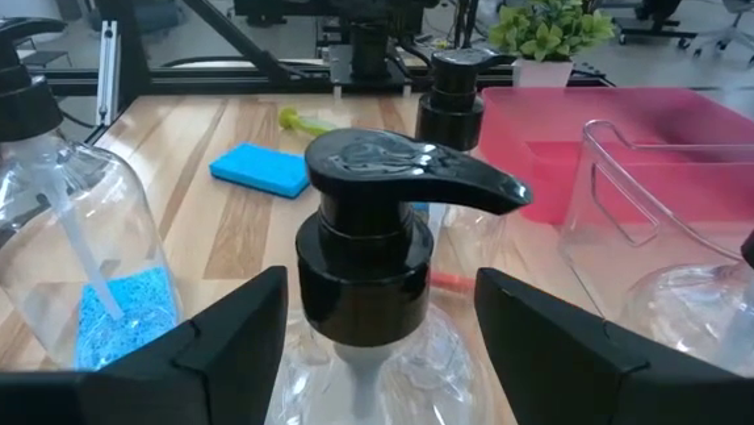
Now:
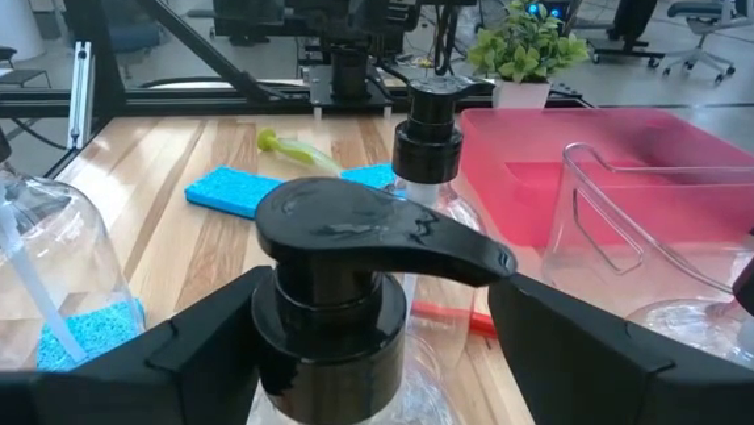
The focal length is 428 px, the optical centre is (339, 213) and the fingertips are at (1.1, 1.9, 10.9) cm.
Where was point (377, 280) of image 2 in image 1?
[411, 220]
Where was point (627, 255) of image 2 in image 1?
[643, 228]
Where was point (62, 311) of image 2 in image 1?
[102, 272]
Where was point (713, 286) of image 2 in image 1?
[724, 254]
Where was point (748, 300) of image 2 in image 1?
out of view
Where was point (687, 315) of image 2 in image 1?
[696, 277]
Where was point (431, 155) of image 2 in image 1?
[453, 124]
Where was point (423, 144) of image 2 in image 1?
[446, 113]
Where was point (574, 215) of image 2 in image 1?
[592, 191]
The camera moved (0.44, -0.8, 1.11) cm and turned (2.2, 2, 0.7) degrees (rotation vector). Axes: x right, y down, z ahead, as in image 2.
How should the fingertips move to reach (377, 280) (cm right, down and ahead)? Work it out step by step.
Same point in image 1: (411, 220)
Lens distortion: small
Corrected for the turn = (411, 220) rotated by (-2.2, -2, -0.7) degrees = (396, 236)
Shift in y = 236 - 280 = -44 px
Pixels from centre = 236 - 213 = 23 px
Depth = (focal length · move down - pixels from centre · move ahead) / shift = (428 · (-0.8) - 23 · 1.11) / (-44) = (-342.4 - 25.53) / (-44) = -367.93 / (-44) = 8.4 cm
Right of the camera = (x - centre x) · depth / focal length = (377 - 339) · 8.4 / 428 = 0.7 cm
Down from the camera = (y - centre y) · depth / focal length = (280 - 213) · 8.4 / 428 = 1.3 cm
From the fingertips = (right, down, depth) - fingertips = (0.7, 1.3, 8.4) - (1.1, 1.9, 10.9) = (-0.4, -0.6, -2.5) cm
If I closed now, would that point be between the fingertips? maybe
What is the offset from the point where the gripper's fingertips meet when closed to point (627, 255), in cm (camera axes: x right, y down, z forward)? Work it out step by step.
Same point in image 1: (643, 228)
Lens distortion: small
Corrected for the turn = (643, 228) rotated by (-2.2, -2, -0.7) degrees = (622, 240)
Shift in y = 240 - 255 = -15 px
Pixels from centre = 240 - 213 = 27 px
Depth = (focal length · move down - pixels from centre · move ahead) / shift = (428 · (-0.8) - 27 · 1.11) / (-15) = (-342.4 - 29.97) / (-15) = -372.37 / (-15) = 24.8 cm
Right of the camera ≈ 16.9 cm
Down from the camera ≈ 2.5 cm
From the fingertips = (right, down, depth) - fingertips = (16.9, 2.5, 24.8) - (1.1, 1.9, 10.9) = (15.8, 0.6, 13.9) cm
If I closed now, would that point be between the fingertips? no
